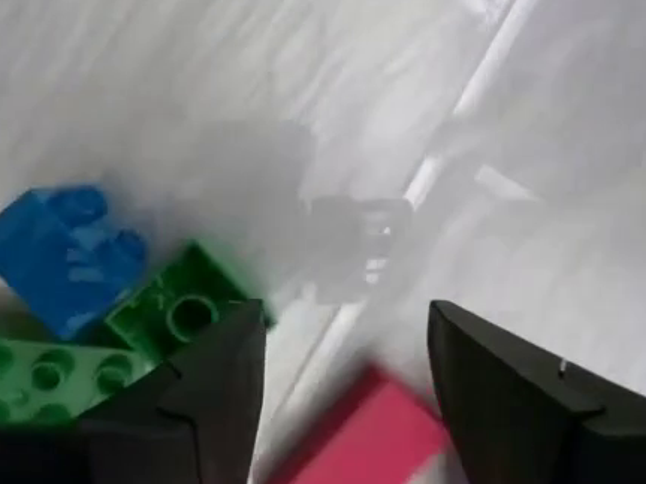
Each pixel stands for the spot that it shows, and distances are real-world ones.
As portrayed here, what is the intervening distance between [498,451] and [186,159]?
4.30 inches

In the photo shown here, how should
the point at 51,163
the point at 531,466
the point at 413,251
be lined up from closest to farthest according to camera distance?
the point at 531,466 < the point at 51,163 < the point at 413,251

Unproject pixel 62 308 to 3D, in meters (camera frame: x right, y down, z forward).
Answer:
(-0.064, 0.016, 0.114)

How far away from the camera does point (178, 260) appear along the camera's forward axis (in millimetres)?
129

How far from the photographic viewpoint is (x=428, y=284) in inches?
6.28

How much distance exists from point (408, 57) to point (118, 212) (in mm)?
98

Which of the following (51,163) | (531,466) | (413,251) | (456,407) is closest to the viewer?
(531,466)

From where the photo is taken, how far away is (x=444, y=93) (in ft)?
0.495

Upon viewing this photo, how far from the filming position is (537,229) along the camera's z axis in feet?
0.535

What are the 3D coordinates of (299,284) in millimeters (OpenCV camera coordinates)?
(-8, 13, 152)

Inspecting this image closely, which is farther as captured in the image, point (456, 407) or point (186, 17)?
point (186, 17)

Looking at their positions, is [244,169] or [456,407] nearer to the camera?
[456,407]

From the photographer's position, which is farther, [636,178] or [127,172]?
[636,178]

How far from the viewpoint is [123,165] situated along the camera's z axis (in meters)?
0.138

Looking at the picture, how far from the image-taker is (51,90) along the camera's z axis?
13.1 cm

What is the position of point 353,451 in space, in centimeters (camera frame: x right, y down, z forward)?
(0.9, 6.4, 14.8)

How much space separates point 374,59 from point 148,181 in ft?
0.250

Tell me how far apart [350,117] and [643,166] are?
10.0 cm

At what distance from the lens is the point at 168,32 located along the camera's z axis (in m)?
0.134

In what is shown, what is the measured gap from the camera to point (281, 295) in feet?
0.497

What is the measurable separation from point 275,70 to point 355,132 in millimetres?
30

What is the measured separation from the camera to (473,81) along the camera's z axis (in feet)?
0.498

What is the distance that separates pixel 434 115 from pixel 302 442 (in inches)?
4.43
